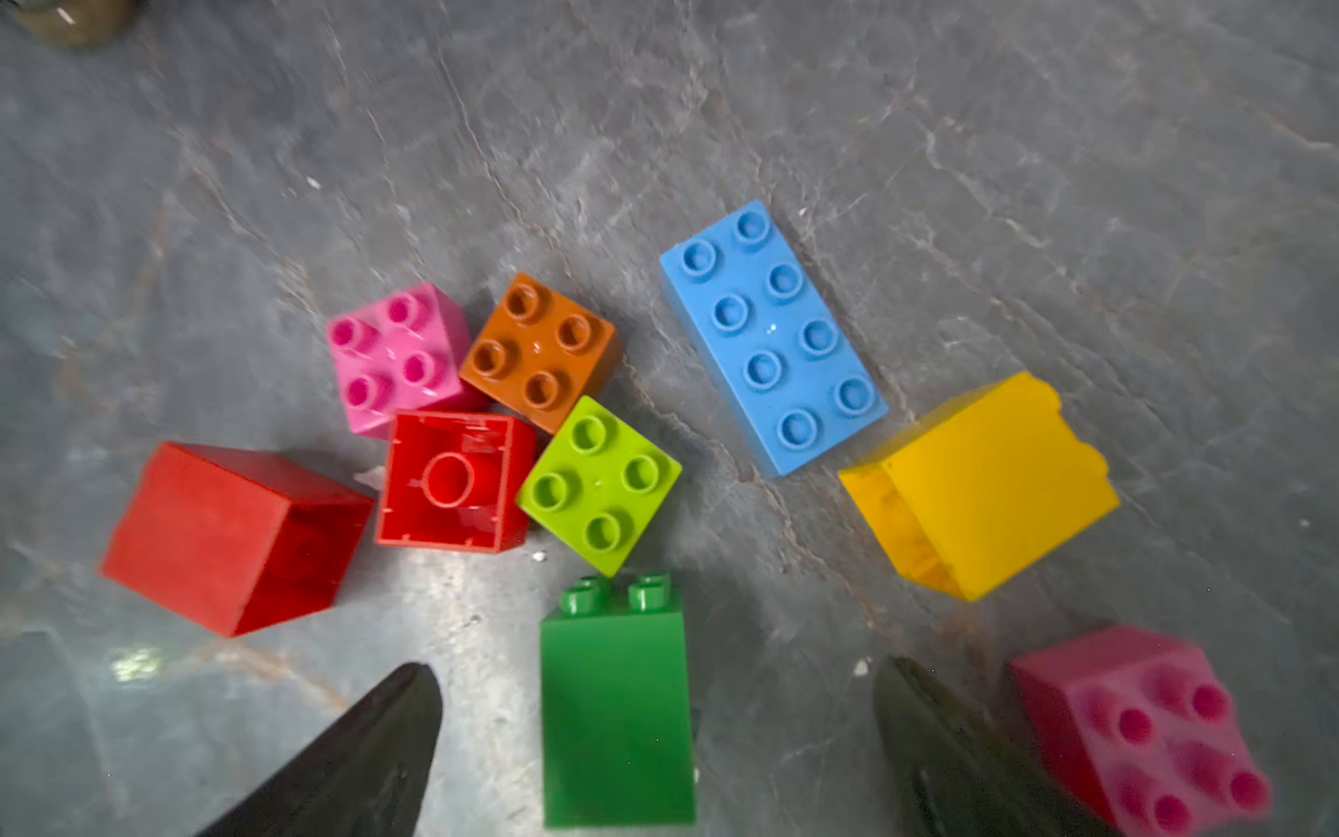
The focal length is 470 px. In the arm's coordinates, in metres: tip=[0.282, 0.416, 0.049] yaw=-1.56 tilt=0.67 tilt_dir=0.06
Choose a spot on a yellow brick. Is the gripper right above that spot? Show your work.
Yellow brick: pixel (983, 486)
Going straight down, the gripper lands at: (659, 677)
Gap right in the image ≈ 0.069 m
Gap up in the image ≈ 0.037 m
Image right, in the arm's axes = (cos(yaw), sin(yaw)) = (cos(-1.56), sin(-1.56)) = (0.011, -1.000)
Image up, in the arm's axes = (-sin(yaw), cos(yaw)) = (1.000, 0.011)
Move = gap right × image right + gap up × image up = 0.069 × (0.011, -1.000) + 0.037 × (1.000, 0.011) = (0.038, -0.069) m
New position = tip + move = (0.282, 0.416) + (0.038, -0.069) = (0.320, 0.347) m
Length of the move = √(0.038² + (-0.069)²) = 0.079 m
Lined up (within 0.02 m)? 0.079 ≥ 0.02, so no
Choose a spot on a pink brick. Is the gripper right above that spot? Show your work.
Pink brick: pixel (397, 344)
Going straight down, the gripper lands at: (659, 677)
Gap right in the image ≈ -0.071 m
Gap up in the image ≈ 0.074 m
Image right, in the arm's axes = (cos(yaw), sin(yaw)) = (cos(-1.56), sin(-1.56)) = (0.011, -1.000)
Image up, in the arm's axes = (-sin(yaw), cos(yaw)) = (1.000, 0.011)
Move = gap right × image right + gap up × image up = -0.071 × (0.011, -1.000) + 0.074 × (1.000, 0.011) = (0.073, 0.072) m
New position = tip + move = (0.282, 0.416) + (0.073, 0.072) = (0.355, 0.488) m
Length of the move = √(0.073² + 0.072²) = 0.103 m
Lined up (within 0.02 m)? 0.103 ≥ 0.02, so no
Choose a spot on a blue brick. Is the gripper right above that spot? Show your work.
Blue brick: pixel (746, 300)
Going straight down, the gripper lands at: (659, 677)
Gap right in the image ≈ 0.022 m
Gap up in the image ≈ 0.083 m
Image right, in the arm's axes = (cos(yaw), sin(yaw)) = (cos(-1.56), sin(-1.56)) = (0.011, -1.000)
Image up, in the arm's axes = (-sin(yaw), cos(yaw)) = (1.000, 0.011)
Move = gap right × image right + gap up × image up = 0.022 × (0.011, -1.000) + 0.083 × (1.000, 0.011) = (0.083, -0.021) m
New position = tip + move = (0.282, 0.416) + (0.083, -0.021) = (0.365, 0.395) m
Length of the move = √(0.083² + (-0.021)²) = 0.086 m
Lined up (within 0.02 m)? 0.086 ≥ 0.02, so no
